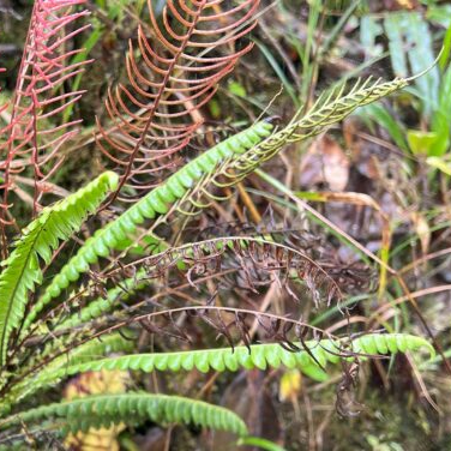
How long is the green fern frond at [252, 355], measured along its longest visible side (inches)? about 8.8 in
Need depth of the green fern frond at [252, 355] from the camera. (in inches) about 22.8 in
